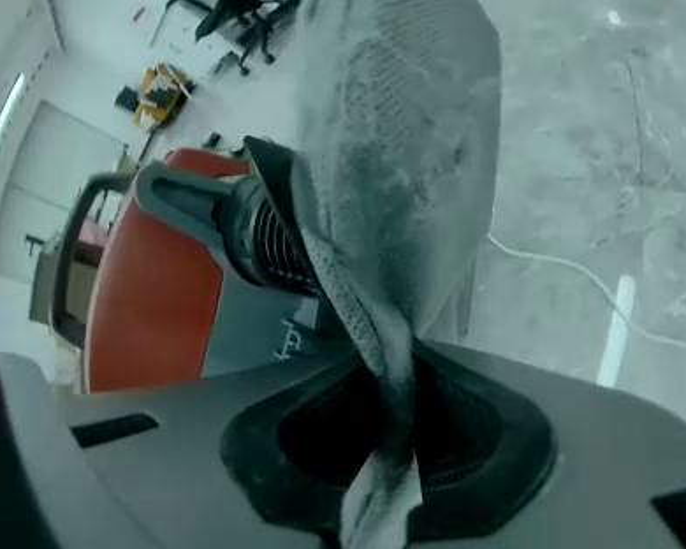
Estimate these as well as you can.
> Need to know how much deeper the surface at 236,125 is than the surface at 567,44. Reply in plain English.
The depth gap between the surface at 567,44 and the farther surface at 236,125 is 1.003 metres.
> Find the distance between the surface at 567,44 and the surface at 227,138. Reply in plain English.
From the surface at 567,44 to the surface at 227,138 it is 1.569 metres.
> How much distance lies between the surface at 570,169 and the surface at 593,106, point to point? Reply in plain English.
The direct distance between the surface at 570,169 and the surface at 593,106 works out to 0.146 metres.
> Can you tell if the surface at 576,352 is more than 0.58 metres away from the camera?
no
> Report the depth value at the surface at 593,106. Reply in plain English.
Along the camera's viewing axis, the surface at 593,106 is 0.280 metres out.
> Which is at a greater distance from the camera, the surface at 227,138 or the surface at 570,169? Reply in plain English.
Comparing the surface at 570,169 and the surface at 227,138, the more distant object is the surface at 227,138.
